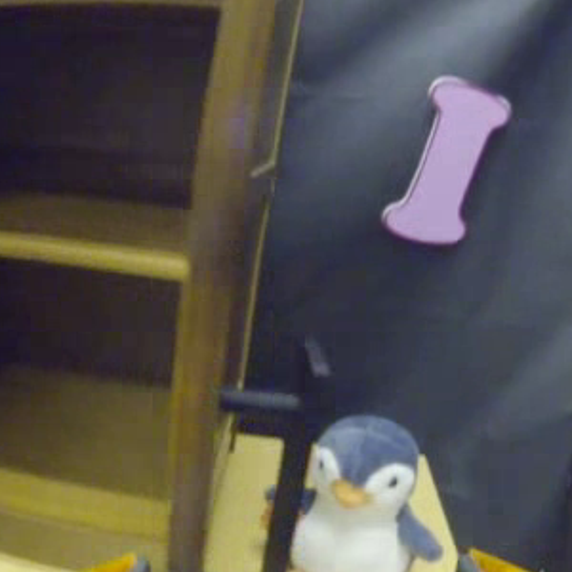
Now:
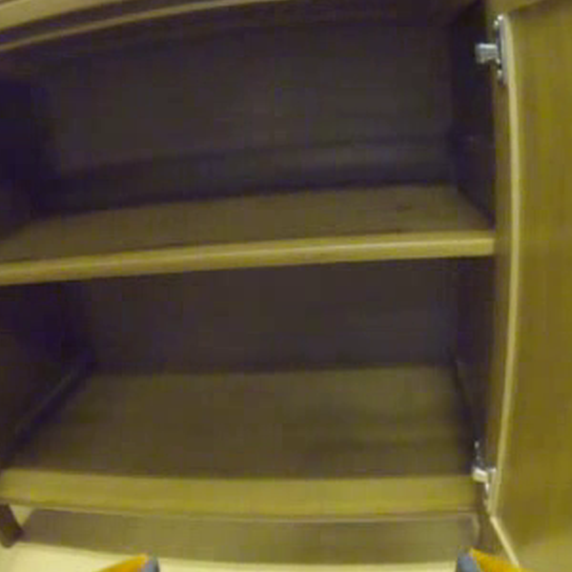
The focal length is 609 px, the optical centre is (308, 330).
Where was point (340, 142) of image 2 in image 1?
[144, 155]
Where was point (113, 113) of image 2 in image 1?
out of view
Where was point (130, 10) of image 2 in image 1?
out of view
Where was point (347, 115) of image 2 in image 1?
[158, 129]
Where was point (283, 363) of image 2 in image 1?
[57, 365]
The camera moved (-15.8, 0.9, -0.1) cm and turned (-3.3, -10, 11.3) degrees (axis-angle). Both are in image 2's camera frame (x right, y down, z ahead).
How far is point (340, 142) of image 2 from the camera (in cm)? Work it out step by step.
Same point in image 1: (144, 155)
Lens distortion: too large to triangulate
Depth ≈ 68.7 cm
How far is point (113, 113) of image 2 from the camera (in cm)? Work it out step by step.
Same point in image 1: out of view, so can't triangulate
Depth ≈ 69.4 cm
